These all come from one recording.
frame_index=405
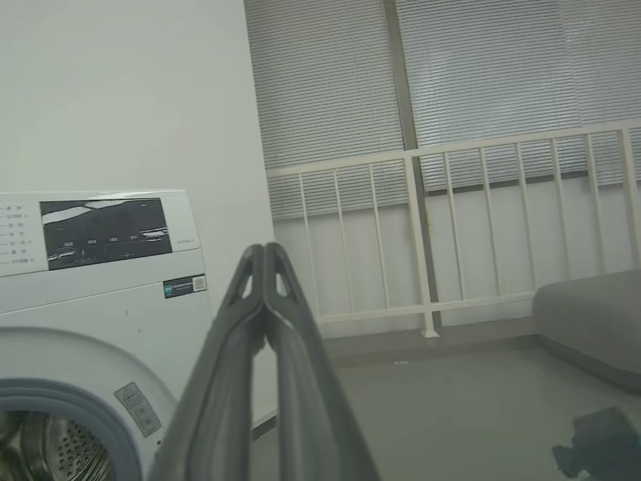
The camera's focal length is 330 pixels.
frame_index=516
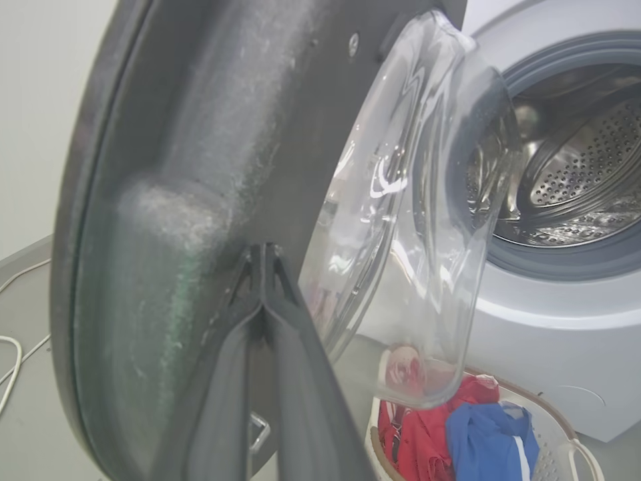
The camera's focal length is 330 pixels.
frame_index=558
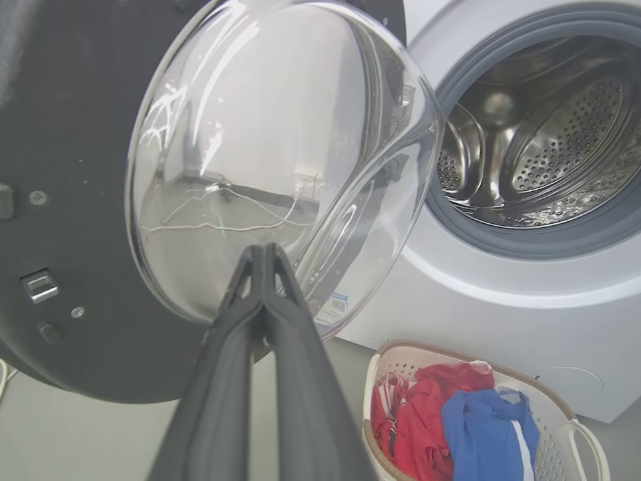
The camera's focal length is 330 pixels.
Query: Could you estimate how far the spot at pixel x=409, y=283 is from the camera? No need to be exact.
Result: 0.6 m
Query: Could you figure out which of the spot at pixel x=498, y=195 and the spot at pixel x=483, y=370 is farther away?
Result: The spot at pixel x=498, y=195
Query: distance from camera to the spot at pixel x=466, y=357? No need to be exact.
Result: 0.6 m
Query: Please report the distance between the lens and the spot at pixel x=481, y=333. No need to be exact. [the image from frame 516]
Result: 0.6 m
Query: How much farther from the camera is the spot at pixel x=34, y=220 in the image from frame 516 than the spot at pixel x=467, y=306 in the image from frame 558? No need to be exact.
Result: 0.1 m
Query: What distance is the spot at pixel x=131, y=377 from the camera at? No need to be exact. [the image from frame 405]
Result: 0.4 m
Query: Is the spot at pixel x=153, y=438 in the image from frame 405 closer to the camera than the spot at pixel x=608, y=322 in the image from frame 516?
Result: Yes
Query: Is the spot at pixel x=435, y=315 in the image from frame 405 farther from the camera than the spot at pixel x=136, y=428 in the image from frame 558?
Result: Yes
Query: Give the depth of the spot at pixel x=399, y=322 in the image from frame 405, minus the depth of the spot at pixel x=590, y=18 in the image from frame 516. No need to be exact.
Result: 1.6 m
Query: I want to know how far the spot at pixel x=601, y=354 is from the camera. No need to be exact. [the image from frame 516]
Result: 0.6 m
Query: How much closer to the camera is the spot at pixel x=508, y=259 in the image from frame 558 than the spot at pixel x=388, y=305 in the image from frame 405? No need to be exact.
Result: 1.4 m
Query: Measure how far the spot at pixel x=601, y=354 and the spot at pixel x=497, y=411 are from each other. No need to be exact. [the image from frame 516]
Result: 0.2 m
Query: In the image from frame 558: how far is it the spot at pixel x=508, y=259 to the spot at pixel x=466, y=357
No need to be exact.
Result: 0.2 m
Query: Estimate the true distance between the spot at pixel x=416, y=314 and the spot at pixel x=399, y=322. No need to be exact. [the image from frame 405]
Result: 0.1 m
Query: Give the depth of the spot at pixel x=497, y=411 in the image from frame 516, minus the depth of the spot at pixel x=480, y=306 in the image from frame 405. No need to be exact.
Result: -1.3 m
